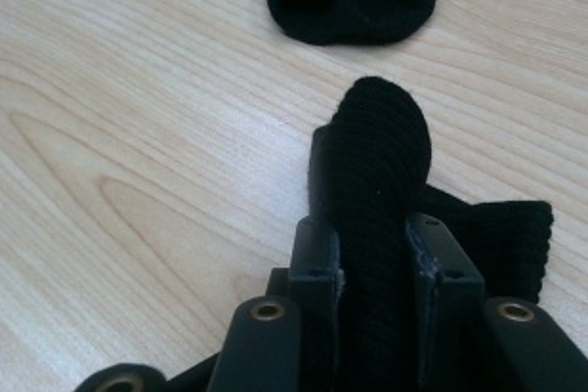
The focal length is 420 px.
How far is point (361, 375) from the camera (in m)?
0.080
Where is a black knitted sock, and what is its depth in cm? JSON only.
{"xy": [315, 21], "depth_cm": 16.2}
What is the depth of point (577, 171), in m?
0.135
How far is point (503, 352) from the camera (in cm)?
6.0
